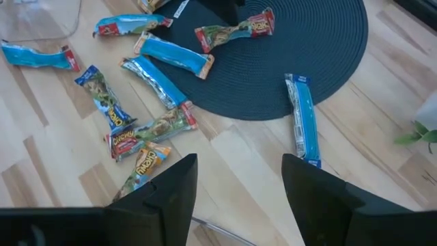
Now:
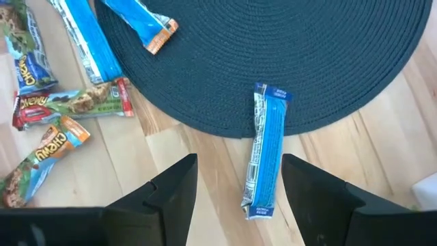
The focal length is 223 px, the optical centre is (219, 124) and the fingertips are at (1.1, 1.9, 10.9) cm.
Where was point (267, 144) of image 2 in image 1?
[304, 110]
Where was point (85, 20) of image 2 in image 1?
[152, 71]
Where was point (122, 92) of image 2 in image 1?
[185, 112]
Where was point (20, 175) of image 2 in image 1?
[127, 191]
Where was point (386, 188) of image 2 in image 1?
[395, 126]
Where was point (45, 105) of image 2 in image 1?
[134, 135]
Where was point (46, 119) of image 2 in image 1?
[134, 148]
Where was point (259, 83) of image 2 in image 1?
[287, 73]
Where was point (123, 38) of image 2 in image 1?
[178, 77]
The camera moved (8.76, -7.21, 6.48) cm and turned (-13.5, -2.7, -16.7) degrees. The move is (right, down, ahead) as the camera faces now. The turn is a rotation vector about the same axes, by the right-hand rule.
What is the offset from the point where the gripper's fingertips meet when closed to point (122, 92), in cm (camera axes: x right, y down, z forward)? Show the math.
In image 1: (185, 112)
Lens distortion: small
With the camera's turn undone = (185, 112) rotated by (13.5, 2.7, 16.7) degrees = (207, 50)
Parallax in x = 207 − 122 = 85 px
Pixels from centre = 207 − 219 = -12 px
Depth = (focal length × move right − pixels from centre × move ahead) / parallax = (223 × 8.76 − (-12) × 6.48) / 85 = (1953.48 − (-77.76)) / 85 = 2031.24 / 85 = 23.9 cm
Right of the camera = (x − centre x) × depth / focal length = (122 − 219) × 23.9 / 223 = -10.4 cm
Down from the camera = (y − centre y) × depth / focal length = (92 − 124) × 23.9 / 223 = -3.4 cm
Offset = (right, down, depth) − fingertips = (-10.4, -3.4, 23.9) − (1.1, 1.9, 10.9) = (-11.5, -5.3, 13.0) cm
Between the fingers? no
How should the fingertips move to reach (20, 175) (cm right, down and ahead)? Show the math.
In image 1: (127, 191)
Lens distortion: small
With the camera's turn undone = (127, 191) rotated by (13.5, 2.7, 16.7) degrees = (134, 111)
Parallax in x = 134 − 20 = 114 px
Pixels from centre = 134 − 219 = -85 px
Depth = (focal length × move right − pixels from centre × move ahead) / parallax = (223 × 8.76 − (-85) × 6.48) / 114 = (1953.48 − (-550.8)) / 114 = 2504.28 / 114 = 22.0 cm
Right of the camera ≈ -19.9 cm
Down from the camera ≈ 5.0 cm
Offset = (right, down, depth) − fingertips = (-19.9, 5.0, 22.0) − (1.1, 1.9, 10.9) = (-21.0, 3.1, 11.1) cm
Between the fingers? no
